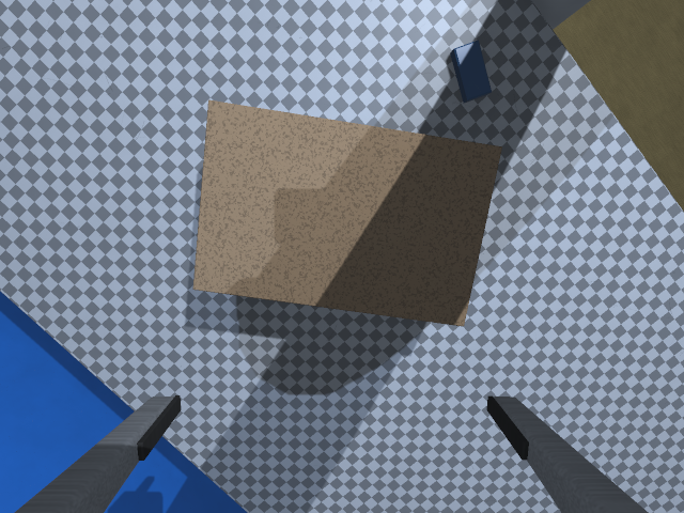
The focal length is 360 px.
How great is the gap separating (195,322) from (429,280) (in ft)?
0.83

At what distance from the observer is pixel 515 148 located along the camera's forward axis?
361 mm

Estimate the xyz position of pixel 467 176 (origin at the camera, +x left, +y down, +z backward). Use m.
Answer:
(-0.100, -0.064, -0.285)

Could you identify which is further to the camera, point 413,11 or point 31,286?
point 31,286

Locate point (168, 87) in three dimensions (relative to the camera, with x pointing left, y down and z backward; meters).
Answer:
(0.168, -0.164, -0.346)

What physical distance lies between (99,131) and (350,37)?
10.29 inches

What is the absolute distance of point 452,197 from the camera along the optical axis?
0.942 ft

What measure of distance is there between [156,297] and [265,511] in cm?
28.6

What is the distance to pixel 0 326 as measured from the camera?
55.1 cm

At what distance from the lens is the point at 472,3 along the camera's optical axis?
1.110 feet

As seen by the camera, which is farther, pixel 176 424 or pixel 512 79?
pixel 176 424

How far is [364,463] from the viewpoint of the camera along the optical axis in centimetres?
41.8

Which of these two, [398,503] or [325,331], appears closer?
[325,331]

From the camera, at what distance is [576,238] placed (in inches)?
14.89

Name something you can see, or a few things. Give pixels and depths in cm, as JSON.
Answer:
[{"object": "box", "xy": [341, 214], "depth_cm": 28.8}, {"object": "block", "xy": [470, 72], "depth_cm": 33.6}]

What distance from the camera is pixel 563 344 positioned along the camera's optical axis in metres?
0.40

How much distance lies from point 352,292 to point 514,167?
0.22 meters

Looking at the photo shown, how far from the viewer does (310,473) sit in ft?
1.38
